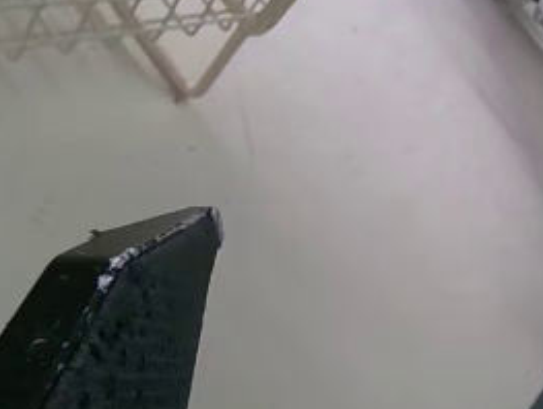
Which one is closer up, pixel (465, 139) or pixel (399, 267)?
Pixel (399, 267) is closer to the camera.
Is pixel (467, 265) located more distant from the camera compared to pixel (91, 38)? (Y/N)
Y
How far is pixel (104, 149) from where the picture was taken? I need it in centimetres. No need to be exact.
That's 23 cm.
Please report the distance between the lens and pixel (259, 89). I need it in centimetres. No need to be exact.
Pixel (259, 89) sits about 28 cm away.
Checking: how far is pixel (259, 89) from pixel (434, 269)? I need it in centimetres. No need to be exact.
Around 9 cm, point to point.
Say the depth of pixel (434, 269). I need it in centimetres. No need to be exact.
The depth is 28 cm.
